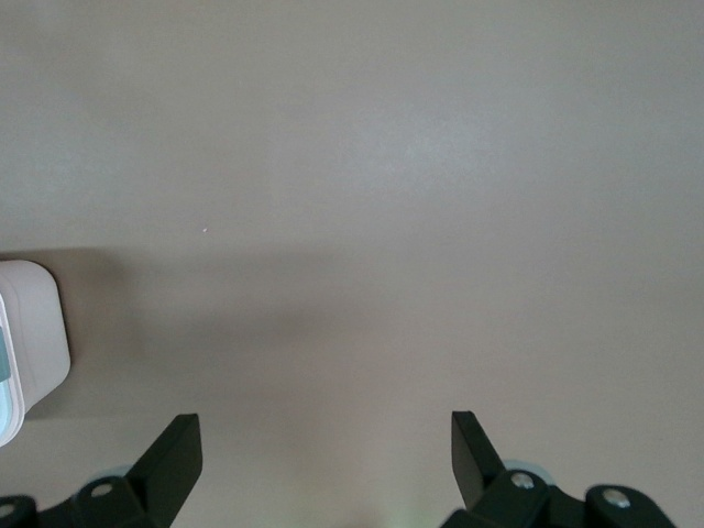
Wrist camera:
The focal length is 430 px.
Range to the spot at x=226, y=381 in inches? 25.6 inches.
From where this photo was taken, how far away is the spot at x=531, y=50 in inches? 22.4 inches.
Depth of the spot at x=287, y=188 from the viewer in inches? 23.6 inches.
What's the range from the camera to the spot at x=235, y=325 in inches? 25.0 inches.
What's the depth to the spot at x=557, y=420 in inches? 26.1 inches.
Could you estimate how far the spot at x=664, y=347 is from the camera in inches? 25.2 inches.
